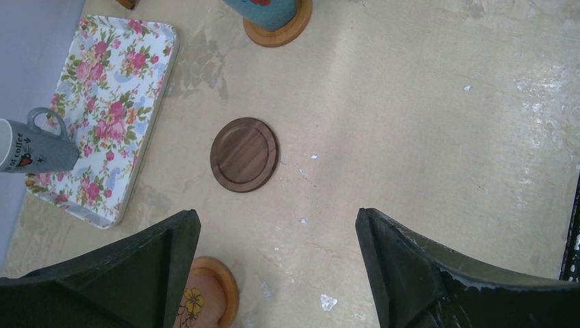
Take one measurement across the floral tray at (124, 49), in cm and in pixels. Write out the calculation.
True span ≈ 29.7 cm
Edge pixels: (70, 212), (132, 20)
Apparent span = sqrt((132 - 70)^2 + (212 - 20)^2) = 202 px
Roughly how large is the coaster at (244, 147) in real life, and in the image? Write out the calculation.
True span ≈ 8.9 cm
Edge pixels: (244, 117), (244, 192)
Apparent span = 192 - 117 = 75 px
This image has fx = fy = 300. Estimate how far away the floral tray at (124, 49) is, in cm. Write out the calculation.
Distance = focal length * true span / apparent span = 300 * 29.7 / 202 = 44.1 cm
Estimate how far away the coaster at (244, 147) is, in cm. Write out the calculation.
Distance = focal length * true span / apparent span = 300 * 8.9 / 75 = 35.6 cm
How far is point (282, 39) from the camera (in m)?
0.353
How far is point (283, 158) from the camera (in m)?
0.337
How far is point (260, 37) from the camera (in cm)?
36.3
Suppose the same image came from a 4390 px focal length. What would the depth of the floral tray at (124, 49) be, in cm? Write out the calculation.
Distance = focal length * true span / apparent span = 4390 * 29.7 / 202 = 645.5 cm
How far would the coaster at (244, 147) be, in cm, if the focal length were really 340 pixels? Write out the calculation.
Distance = focal length * true span / apparent span = 340 * 8.9 / 75 = 40.3 cm
